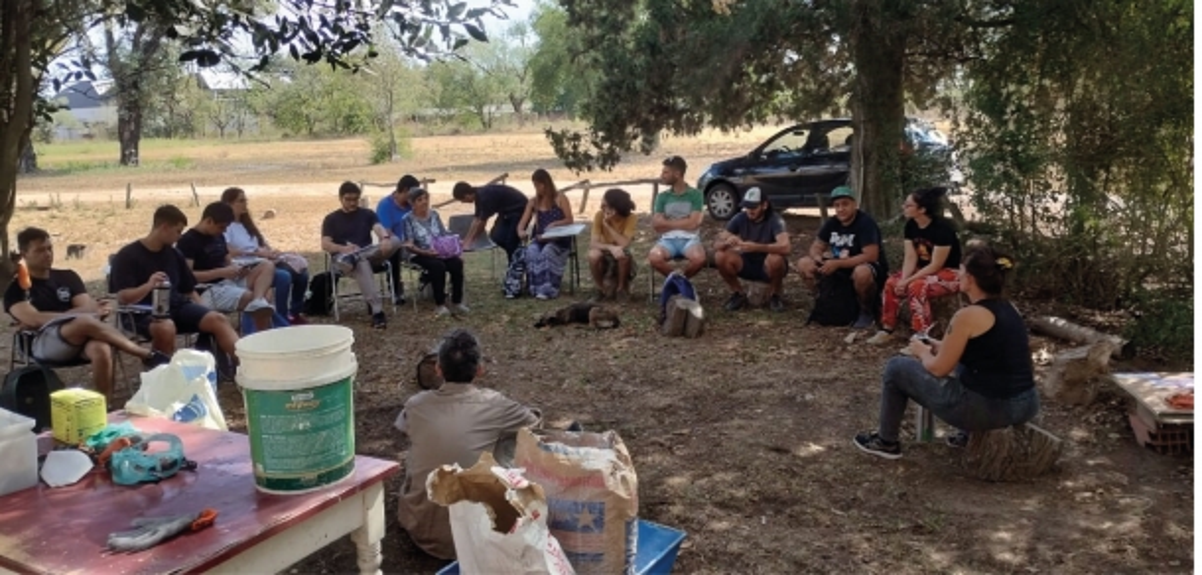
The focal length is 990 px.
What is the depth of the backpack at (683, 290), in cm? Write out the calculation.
Endpoints: (678, 270), (659, 323)
Physical size ≈ 40.7 cm
Size in pixels = sqrt((678 - 659)^2 + (323 - 270)^2) = 56 px
Distance from the camera = focal length * physical size / size in pixels = 990 * 40.7 / 56 = 719.5 cm
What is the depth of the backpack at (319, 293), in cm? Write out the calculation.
Endpoints: (320, 272), (318, 315)
Physical size ≈ 34.2 cm
Size in pixels = sqrt((320 - 318)^2 + (315 - 272)^2) = 43 px
Distance from the camera = focal length * physical size / size in pixels = 990 * 34.2 / 43 = 787.4 cm
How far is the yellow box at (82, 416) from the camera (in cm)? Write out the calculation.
Endpoints: (79, 387), (79, 445)
Physical size ≈ 17.3 cm
Size in pixels = 445 - 387 = 58 px
Distance from the camera = focal length * physical size / size in pixels = 990 * 17.3 / 58 = 295.3 cm
